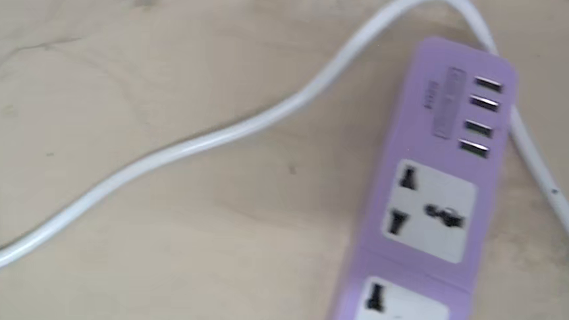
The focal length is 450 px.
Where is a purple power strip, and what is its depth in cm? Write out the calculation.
Location: (402, 312)
Edge pixels: (360, 225), (481, 251)
Apparent size = √((481 − 360)² + (251 − 225)²) = 124 px
Real size ≈ 5.1 cm
Distance = focal length × real size / apparent size = 450 × 5.1 / 124 = 18.5 cm
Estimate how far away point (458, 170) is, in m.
0.197
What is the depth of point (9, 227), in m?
0.222
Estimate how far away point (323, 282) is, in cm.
21.2
